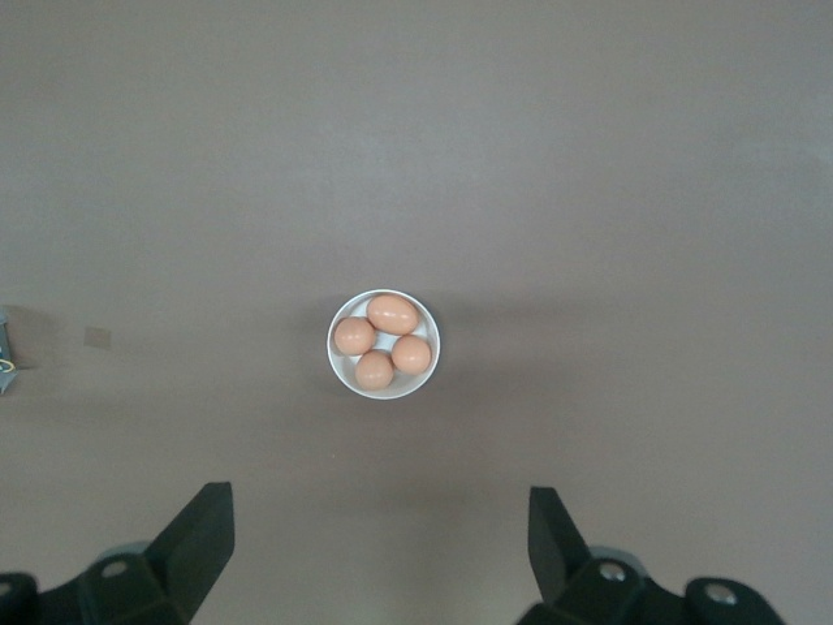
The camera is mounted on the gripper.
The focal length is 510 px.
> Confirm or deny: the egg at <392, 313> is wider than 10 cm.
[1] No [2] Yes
1
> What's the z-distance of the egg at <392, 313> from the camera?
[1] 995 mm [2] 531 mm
2
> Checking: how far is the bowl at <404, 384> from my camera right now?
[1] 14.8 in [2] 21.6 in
2
